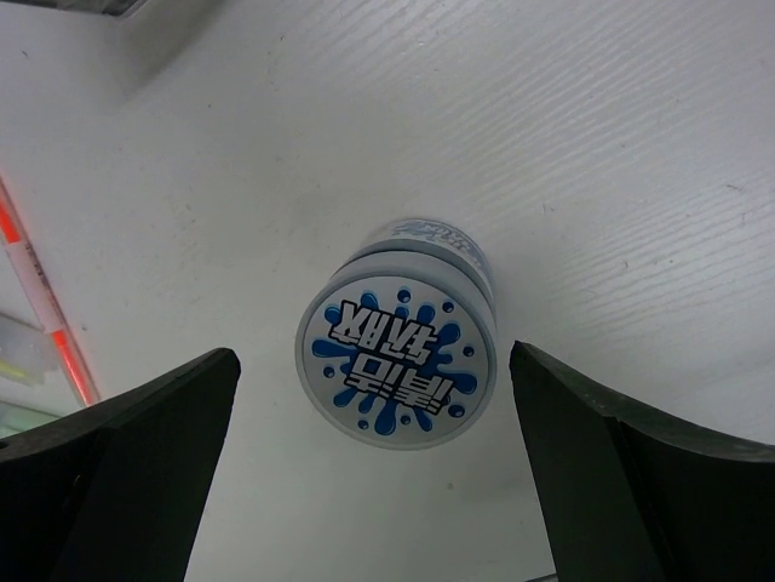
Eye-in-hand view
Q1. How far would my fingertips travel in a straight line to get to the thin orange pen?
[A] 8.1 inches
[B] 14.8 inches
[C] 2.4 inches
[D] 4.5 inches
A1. [A] 8.1 inches

